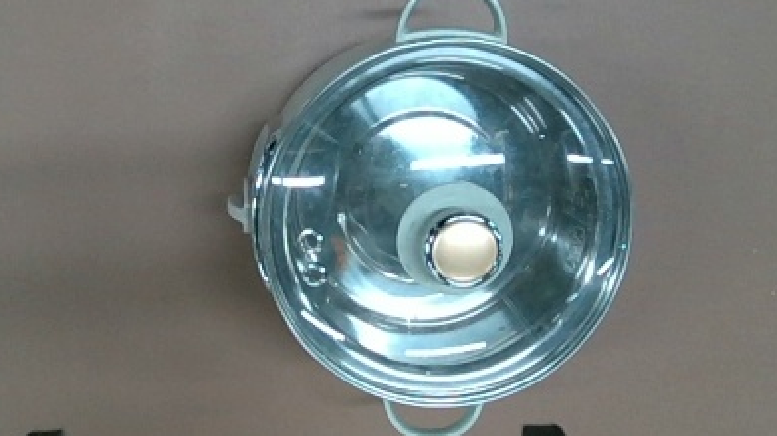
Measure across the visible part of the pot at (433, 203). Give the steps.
Actual size ≈ 24.0 cm
Edges: (304, 343), (578, 87)
Size in pixels = sqrt((578 - 304)^2 + (343 - 87)^2) = 375 px
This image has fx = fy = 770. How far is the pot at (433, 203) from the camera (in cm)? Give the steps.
Distance from the camera = focal length * actual size / size in pixels = 770 * 24.0 / 375 = 49.3 cm
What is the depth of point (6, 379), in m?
0.623
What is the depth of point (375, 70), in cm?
48.4
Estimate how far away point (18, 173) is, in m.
0.600
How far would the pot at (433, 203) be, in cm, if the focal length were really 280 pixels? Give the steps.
Distance from the camera = focal length * actual size / size in pixels = 280 * 24.0 / 375 = 17.9 cm
